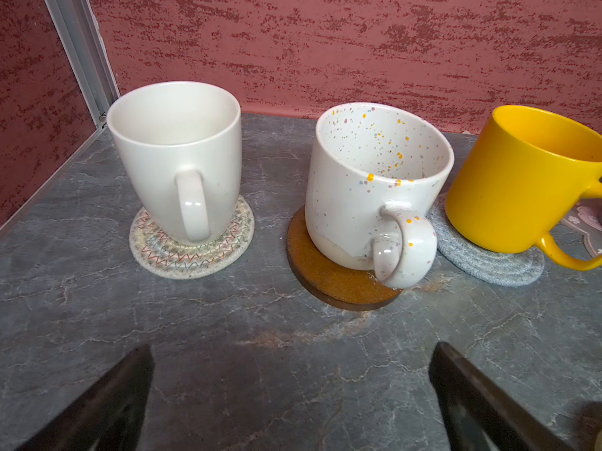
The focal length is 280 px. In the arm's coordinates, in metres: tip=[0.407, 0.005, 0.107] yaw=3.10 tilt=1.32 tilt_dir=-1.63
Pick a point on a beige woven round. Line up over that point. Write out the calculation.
Beige woven round: at (192, 254)
Going straight down, the gripper lands at: (278, 432)
Gap right in the picture: about -0.075 m
Gap up in the picture: about 0.107 m
Picture right, in the arm's axes = (cos(yaw), sin(yaw)) = (cos(3.10), sin(3.10)) = (-0.999, 0.042)
Picture up, in the arm's axes = (-sin(yaw), cos(yaw)) = (-0.042, -0.999)
Move = gap right * picture right + gap up * picture up = -0.075 * (-0.999, 0.042) + 0.107 * (-0.042, -0.999) = (0.070, -0.110) m
Goal = tip + move = (0.407, 0.005) + (0.070, -0.110) = (0.477, -0.105) m
Length of the move = sqrt(0.070^2 + (-0.110)^2) = 0.130 m
Already lined up (within 0.02 m)? 0.130 >= 0.02, so no
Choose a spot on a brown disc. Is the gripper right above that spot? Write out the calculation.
Brown disc: at (331, 280)
Going straight down, the gripper lands at: (278, 432)
Gap right in the picture: about 0.037 m
Gap up in the picture: about 0.086 m
Picture right, in the arm's axes = (cos(yaw), sin(yaw)) = (cos(3.10), sin(3.10)) = (-0.999, 0.042)
Picture up, in the arm's axes = (-sin(yaw), cos(yaw)) = (-0.042, -0.999)
Move = gap right * picture right + gap up * picture up = 0.037 * (-0.999, 0.042) + 0.086 * (-0.042, -0.999) = (-0.041, -0.084) m
Goal = tip + move = (0.407, 0.005) + (-0.041, -0.084) = (0.366, -0.079) m
Length of the move = sqrt((-0.041)^2 + (-0.084)^2) = 0.093 m
Lined up (within 0.02 m)? 0.093 >= 0.02, so no
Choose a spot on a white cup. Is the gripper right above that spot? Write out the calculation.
White cup: at (180, 154)
Going straight down, the gripper lands at: (278, 432)
Gap right in the picture: about -0.063 m
Gap up in the picture: about 0.096 m
Picture right, in the arm's axes = (cos(yaw), sin(yaw)) = (cos(3.10), sin(3.10)) = (-0.999, 0.042)
Picture up, in the arm's axes = (-sin(yaw), cos(yaw)) = (-0.042, -0.999)
Move = gap right * picture right + gap up * picture up = -0.063 * (-0.999, 0.042) + 0.096 * (-0.042, -0.999) = (0.059, -0.099) m
Goal = tip + move = (0.407, 0.005) + (0.059, -0.099) = (0.466, -0.094) m
Length of the move = sqrt(0.059^2 + (-0.099)^2) = 0.115 m
Lined up (within 0.02 m)? 0.115 >= 0.02, so no
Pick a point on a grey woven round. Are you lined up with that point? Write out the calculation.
Grey woven round: at (491, 262)
Going straight down, the gripper lands at: (278, 432)
Gap right in the picture: about 0.184 m
Gap up in the picture: about 0.114 m
Picture right, in the arm's axes = (cos(yaw), sin(yaw)) = (cos(3.10), sin(3.10)) = (-0.999, 0.042)
Picture up, in the arm's axes = (-sin(yaw), cos(yaw)) = (-0.042, -0.999)
Move = gap right * picture right + gap up * picture up = 0.184 * (-0.999, 0.042) + 0.114 * (-0.042, -0.999) = (-0.189, -0.106) m
Goal = tip + move = (0.407, 0.005) + (-0.189, -0.106) = (0.218, -0.101) m
Length of the move = sqrt((-0.189)^2 + (-0.106)^2) = 0.217 m
Lined up (within 0.02 m)? 0.217 >= 0.02, so no
